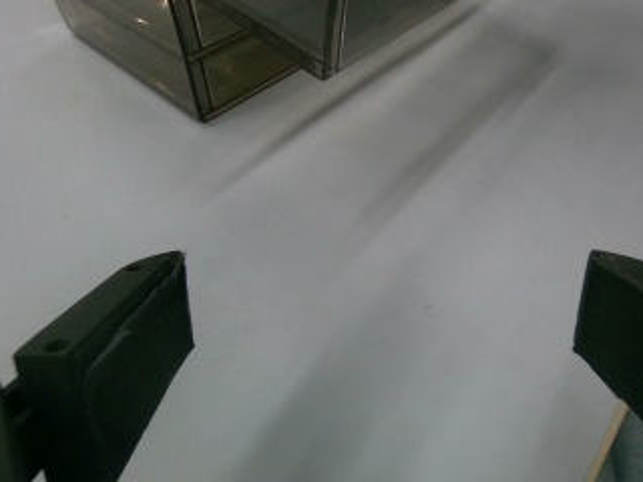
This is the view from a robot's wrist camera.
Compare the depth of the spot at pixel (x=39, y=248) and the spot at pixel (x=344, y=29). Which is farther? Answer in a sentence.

Of the spot at pixel (x=39, y=248) and the spot at pixel (x=344, y=29), the one farther from the camera is the spot at pixel (x=39, y=248).

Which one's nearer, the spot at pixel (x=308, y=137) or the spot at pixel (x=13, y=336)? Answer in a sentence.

Comparing how far the spot at pixel (x=308, y=137) and the spot at pixel (x=13, y=336) are from the camera, the nearer is the spot at pixel (x=13, y=336).

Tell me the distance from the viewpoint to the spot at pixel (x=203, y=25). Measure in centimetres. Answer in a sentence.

The image puts the spot at pixel (x=203, y=25) at a depth of 19.6 cm.

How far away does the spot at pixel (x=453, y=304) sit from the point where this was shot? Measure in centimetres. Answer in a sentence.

The image puts the spot at pixel (x=453, y=304) at a depth of 17.0 cm.

